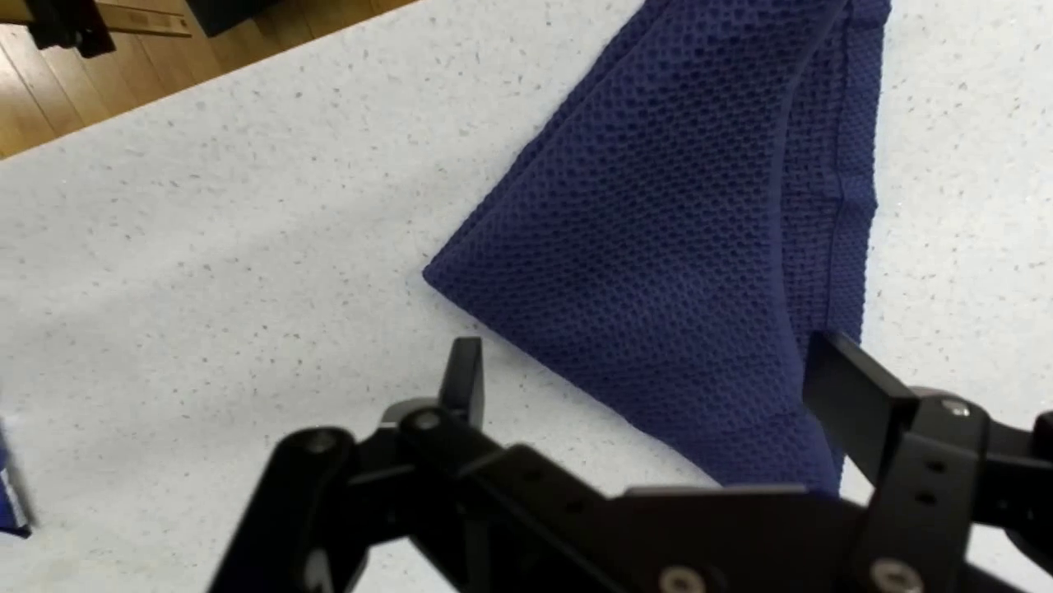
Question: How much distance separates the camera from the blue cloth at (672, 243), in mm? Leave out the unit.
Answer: 264

